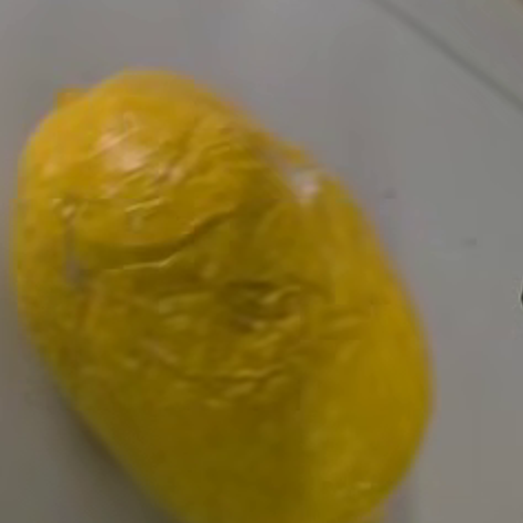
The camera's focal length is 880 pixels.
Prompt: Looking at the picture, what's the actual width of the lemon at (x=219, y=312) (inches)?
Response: Just about 2.1 inches.

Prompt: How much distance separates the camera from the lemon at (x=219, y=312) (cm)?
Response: The depth is 11.9 centimetres.

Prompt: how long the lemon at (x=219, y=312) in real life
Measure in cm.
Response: Around 7.5 centimetres, longest side.

